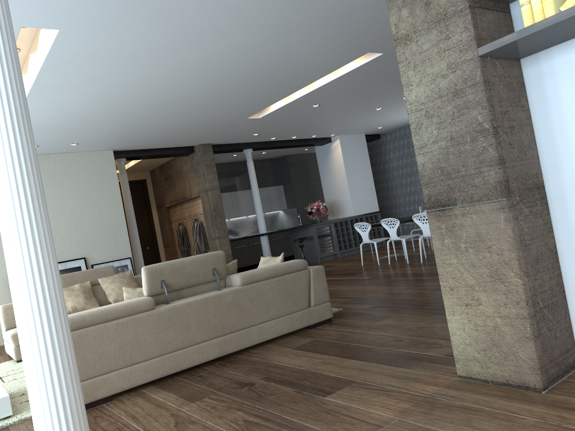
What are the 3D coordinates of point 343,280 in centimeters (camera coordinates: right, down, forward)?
(90, 105, 797)

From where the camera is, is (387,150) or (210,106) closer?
(210,106)

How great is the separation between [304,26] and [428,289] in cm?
328

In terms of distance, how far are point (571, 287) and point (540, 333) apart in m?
0.37

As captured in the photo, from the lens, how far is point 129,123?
7.51m

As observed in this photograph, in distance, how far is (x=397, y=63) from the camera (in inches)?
276

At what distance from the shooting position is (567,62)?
8.46 ft

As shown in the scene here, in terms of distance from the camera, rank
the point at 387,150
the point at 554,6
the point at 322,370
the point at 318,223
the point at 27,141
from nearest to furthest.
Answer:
the point at 27,141, the point at 554,6, the point at 322,370, the point at 318,223, the point at 387,150

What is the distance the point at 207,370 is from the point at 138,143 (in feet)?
19.6

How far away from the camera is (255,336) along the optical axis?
4.53m

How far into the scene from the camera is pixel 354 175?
41.5ft

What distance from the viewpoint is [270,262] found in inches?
215

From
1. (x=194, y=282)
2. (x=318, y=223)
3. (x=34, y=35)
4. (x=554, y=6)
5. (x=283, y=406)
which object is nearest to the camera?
(x=554, y=6)

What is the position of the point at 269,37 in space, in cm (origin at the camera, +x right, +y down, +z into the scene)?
(-19, -184, 513)

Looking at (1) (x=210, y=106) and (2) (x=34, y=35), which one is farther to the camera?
(1) (x=210, y=106)

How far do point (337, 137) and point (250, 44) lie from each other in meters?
7.50

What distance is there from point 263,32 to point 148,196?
828 cm

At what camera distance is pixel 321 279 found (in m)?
5.05

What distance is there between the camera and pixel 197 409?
3.24 metres

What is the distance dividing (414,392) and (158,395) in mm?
1914

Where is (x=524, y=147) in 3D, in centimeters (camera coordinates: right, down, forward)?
(128, -37, 269)

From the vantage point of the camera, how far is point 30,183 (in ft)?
6.13

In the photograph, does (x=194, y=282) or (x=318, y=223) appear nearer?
(x=194, y=282)
